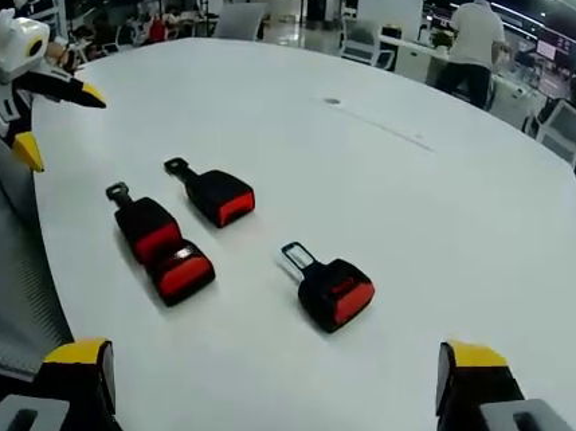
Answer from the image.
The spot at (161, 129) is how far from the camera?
~483mm
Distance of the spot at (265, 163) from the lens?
~422mm
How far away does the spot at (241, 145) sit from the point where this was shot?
~458mm
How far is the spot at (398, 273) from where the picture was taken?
~280mm
